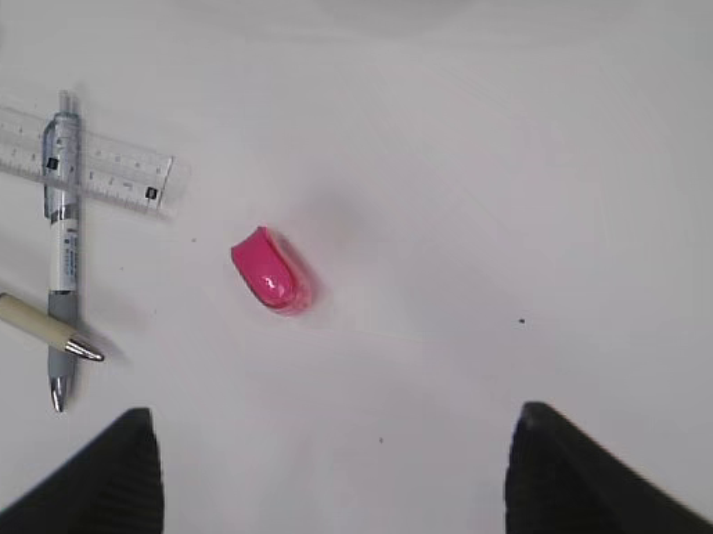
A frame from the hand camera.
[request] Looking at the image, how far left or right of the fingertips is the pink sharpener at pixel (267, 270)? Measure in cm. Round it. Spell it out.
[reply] Left two centimetres
